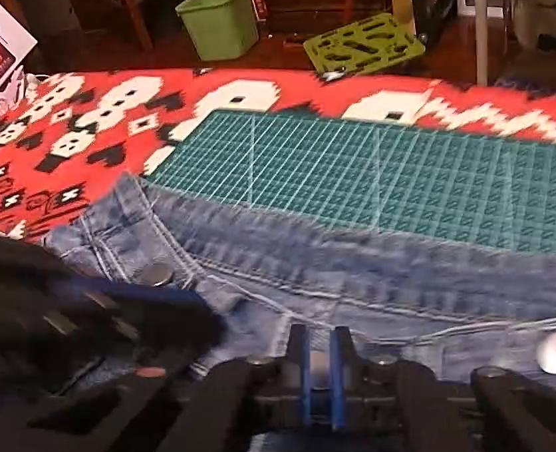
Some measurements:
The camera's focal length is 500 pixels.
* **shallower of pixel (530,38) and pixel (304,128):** pixel (304,128)
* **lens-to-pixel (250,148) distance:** 31.9 centimetres
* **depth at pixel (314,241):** 23.4 centimetres
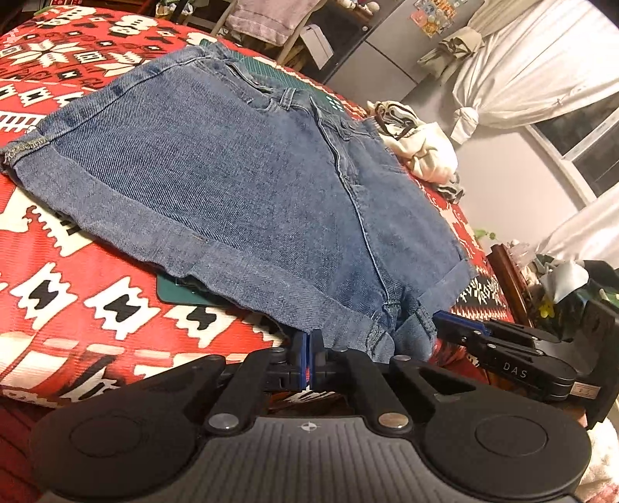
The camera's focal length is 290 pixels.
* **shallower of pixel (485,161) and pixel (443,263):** pixel (443,263)
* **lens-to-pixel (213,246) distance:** 15.7 centimetres
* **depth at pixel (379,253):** 25.6 centimetres
